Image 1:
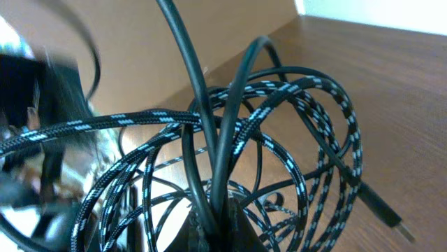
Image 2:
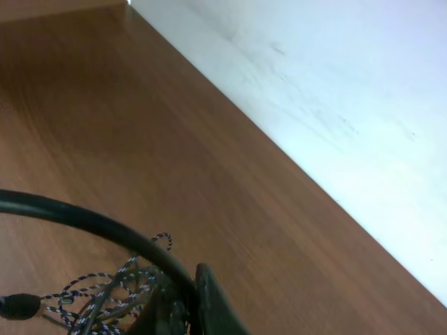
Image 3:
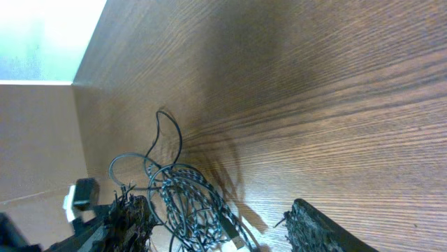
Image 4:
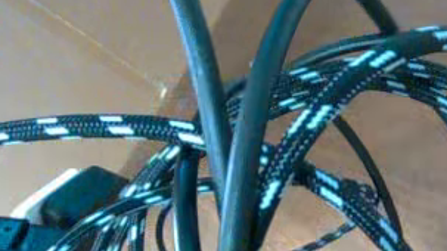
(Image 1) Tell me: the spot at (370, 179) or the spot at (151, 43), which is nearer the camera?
spot at (370, 179)
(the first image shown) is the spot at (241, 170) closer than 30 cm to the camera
No
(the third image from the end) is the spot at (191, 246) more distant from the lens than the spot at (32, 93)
No
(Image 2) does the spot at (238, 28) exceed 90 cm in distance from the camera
No
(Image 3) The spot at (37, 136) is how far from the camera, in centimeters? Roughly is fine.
83
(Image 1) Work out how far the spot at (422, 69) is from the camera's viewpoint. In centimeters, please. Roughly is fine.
42
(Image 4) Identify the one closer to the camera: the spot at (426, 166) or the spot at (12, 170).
spot at (426, 166)
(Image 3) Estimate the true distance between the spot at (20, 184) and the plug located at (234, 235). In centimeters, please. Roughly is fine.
85
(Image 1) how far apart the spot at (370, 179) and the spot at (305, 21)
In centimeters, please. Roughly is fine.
65
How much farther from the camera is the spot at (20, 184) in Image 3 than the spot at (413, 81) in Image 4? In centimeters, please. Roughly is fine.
66
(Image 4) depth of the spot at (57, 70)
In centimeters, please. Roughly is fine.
77
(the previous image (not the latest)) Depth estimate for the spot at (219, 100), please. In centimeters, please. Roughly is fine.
29
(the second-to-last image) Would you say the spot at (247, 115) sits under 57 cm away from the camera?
Yes
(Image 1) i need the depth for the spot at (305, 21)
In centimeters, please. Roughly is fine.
79
